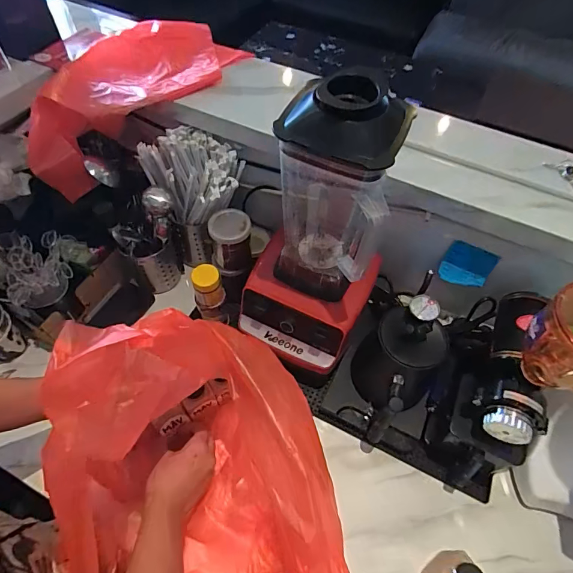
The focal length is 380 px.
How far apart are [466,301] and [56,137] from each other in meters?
0.723

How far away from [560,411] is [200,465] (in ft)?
1.740

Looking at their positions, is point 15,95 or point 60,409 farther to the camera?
point 15,95

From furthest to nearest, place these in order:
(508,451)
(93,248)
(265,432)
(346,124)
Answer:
(93,248), (508,451), (265,432), (346,124)

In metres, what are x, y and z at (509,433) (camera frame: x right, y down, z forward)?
(0.282, 0.186, 0.485)

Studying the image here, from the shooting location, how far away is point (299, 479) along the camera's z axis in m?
0.397

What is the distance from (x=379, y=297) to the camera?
752 millimetres

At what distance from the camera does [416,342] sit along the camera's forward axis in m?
0.541

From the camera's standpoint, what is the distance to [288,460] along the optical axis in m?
0.402

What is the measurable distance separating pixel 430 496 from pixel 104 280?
668 millimetres

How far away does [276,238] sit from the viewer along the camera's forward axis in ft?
2.150

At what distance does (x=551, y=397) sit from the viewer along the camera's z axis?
0.590 metres

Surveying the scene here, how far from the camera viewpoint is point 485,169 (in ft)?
1.908

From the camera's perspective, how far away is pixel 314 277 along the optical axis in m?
0.597

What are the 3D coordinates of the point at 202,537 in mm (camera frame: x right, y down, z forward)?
(-121, 364, 554)

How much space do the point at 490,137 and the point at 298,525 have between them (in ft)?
2.025

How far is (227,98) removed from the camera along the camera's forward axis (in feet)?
2.180

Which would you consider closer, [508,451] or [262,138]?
[508,451]

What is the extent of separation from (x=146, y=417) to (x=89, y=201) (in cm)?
41.1

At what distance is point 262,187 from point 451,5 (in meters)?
1.912

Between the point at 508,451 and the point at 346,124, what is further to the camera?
the point at 508,451

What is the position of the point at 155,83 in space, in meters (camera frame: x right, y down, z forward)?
(-0.226, -0.349, 0.658)

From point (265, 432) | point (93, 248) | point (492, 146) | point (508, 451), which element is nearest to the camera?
point (265, 432)
